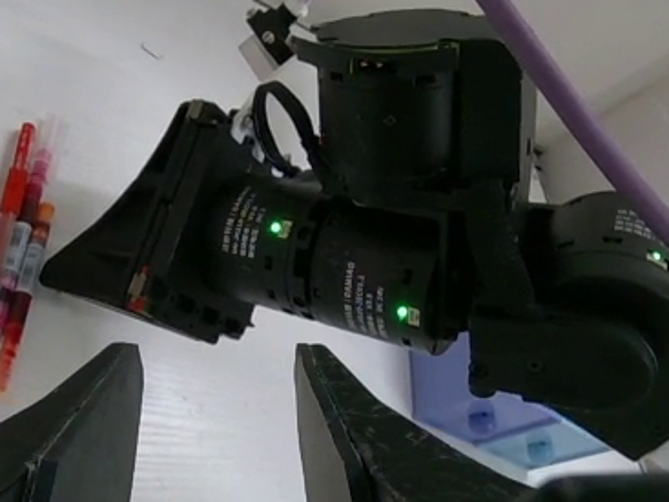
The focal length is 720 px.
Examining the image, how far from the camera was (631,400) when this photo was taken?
0.749ft

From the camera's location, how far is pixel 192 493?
14.36 inches

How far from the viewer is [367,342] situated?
0.533 meters

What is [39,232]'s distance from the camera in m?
0.357

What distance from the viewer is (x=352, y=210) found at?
268 mm

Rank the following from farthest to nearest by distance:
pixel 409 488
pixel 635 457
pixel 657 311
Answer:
pixel 635 457, pixel 657 311, pixel 409 488

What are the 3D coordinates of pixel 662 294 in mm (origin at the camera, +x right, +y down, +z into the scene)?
(96, 13, 222)

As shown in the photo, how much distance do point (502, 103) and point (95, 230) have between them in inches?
7.85

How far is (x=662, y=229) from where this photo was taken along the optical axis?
22.4 centimetres

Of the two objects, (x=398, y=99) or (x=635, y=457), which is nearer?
(x=398, y=99)

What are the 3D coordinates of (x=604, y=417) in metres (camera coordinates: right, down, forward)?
(0.088, 0.055, 0.245)

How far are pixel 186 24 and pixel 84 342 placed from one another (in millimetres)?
290

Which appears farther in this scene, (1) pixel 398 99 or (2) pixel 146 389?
(2) pixel 146 389

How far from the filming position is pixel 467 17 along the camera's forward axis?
9.09 inches

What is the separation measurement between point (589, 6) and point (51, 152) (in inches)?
23.03

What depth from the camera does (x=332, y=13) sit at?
2.301 feet

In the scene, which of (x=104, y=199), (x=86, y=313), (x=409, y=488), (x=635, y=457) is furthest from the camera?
(x=104, y=199)

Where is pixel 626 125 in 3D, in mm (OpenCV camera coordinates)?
(358, -155, 940)

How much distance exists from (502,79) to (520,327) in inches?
2.97

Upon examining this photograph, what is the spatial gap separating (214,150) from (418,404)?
0.307m

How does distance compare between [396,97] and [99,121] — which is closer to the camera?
[396,97]

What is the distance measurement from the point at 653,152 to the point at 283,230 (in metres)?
0.755

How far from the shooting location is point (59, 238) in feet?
1.228
